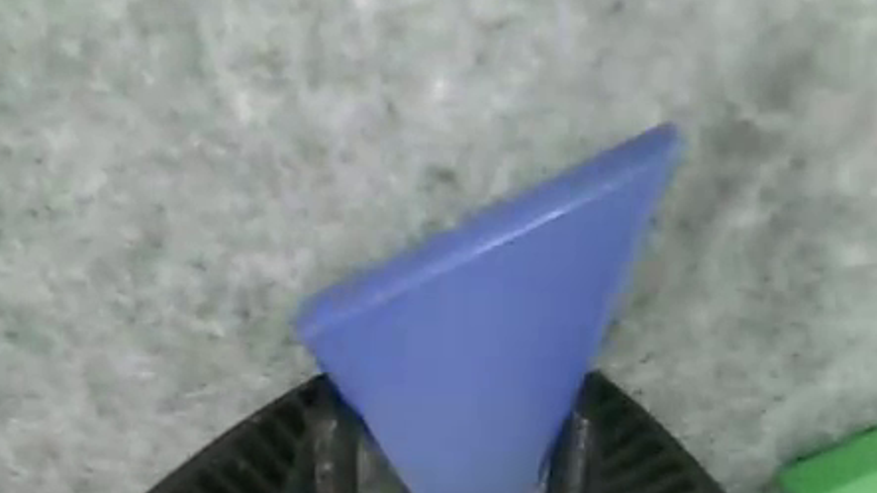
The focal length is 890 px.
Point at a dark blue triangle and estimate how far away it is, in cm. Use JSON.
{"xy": [482, 331], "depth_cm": 11.3}
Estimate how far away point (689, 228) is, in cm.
11.0
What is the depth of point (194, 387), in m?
0.12
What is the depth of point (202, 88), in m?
0.10
